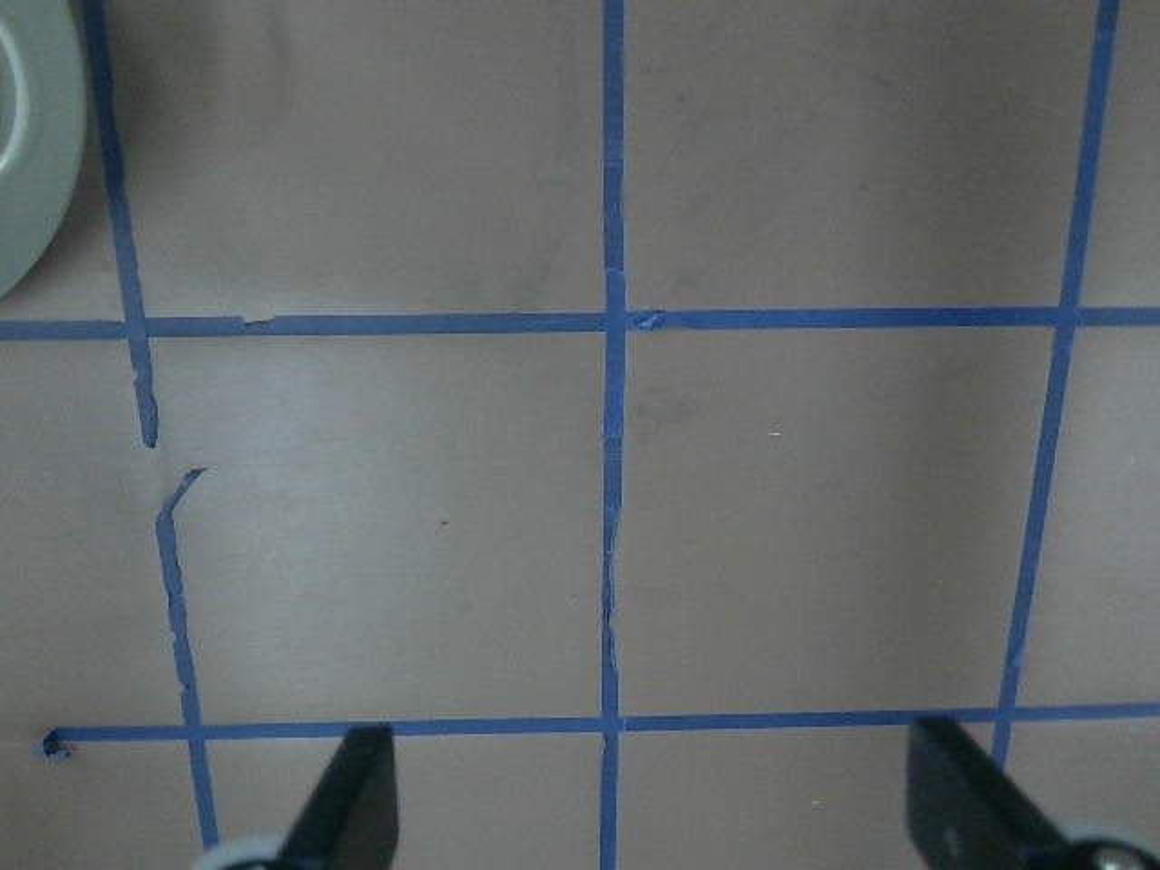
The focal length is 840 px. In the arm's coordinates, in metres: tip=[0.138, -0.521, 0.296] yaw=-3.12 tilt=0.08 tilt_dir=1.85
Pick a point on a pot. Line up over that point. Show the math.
Pot: at (22, 154)
Spot straight below the gripper: (595, 436)
Gap right in the image ≈ -0.253 m
Gap up in the image ≈ 0.144 m
Image right, in the arm's axes = (cos(yaw), sin(yaw)) = (cos(-3.12), sin(-3.12)) = (-1.000, -0.022)
Image up, in the arm's axes = (-sin(yaw), cos(yaw)) = (0.022, -1.000)
Move = gap right · image right + gap up · image up = -0.253 · (-1.000, -0.022) + 0.144 · (0.022, -1.000) = (0.256, -0.138) m
Goal = tip + move = (0.138, -0.521) + (0.256, -0.138) = (0.394, -0.659) m
Length of the move = √(0.256² + (-0.138)²) = 0.291 m
Lined up before the move (within 0.02 m)? 0.291 ≥ 0.02, so no
